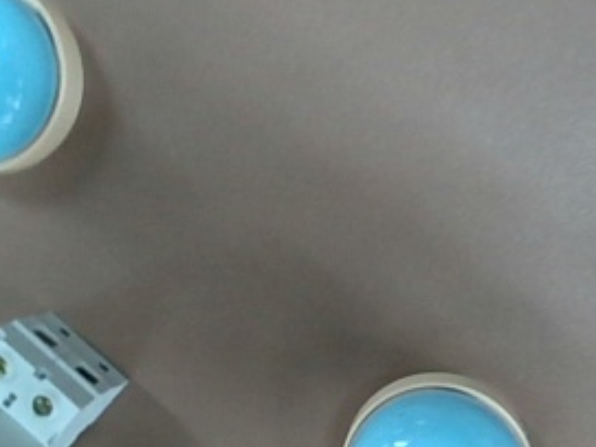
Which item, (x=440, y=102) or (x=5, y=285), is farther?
(x=5, y=285)

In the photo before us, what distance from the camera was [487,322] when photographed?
0.272 m

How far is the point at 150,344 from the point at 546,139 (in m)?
0.148

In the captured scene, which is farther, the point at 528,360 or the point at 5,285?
the point at 5,285

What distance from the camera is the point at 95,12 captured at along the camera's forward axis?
29.0 centimetres

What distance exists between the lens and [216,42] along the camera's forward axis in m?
0.283

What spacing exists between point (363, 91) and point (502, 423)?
0.114m

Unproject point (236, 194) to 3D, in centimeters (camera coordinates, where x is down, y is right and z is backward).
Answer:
(-0.9, -1.9, -28.5)

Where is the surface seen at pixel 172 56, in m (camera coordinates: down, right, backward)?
(-0.053, -0.039, -0.286)

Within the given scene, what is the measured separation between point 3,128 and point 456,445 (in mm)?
165

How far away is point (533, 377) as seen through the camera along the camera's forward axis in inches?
10.62

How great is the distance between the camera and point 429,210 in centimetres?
27.3

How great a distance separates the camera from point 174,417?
29.4cm

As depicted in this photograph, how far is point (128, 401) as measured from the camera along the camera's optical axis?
0.974 feet

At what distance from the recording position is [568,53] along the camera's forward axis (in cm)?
26.2

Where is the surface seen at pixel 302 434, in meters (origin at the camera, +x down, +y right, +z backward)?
(0.072, 0.002, -0.286)

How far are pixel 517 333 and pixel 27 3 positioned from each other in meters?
0.186

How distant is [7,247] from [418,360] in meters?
0.144

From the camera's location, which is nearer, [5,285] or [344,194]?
[344,194]

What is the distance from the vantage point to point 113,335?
29.6 centimetres
